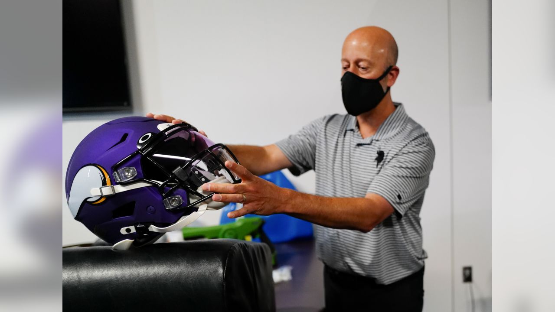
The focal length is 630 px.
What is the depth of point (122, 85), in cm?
219.9
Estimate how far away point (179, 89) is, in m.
2.192
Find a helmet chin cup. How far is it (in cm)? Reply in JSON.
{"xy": [210, 200], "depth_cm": 114.0}
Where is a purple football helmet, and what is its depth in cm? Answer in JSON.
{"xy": [144, 179], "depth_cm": 112.9}
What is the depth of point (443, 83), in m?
2.164
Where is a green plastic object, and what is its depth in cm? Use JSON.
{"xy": [233, 232], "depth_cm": 190.3}
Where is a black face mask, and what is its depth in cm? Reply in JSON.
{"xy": [362, 92], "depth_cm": 158.1}
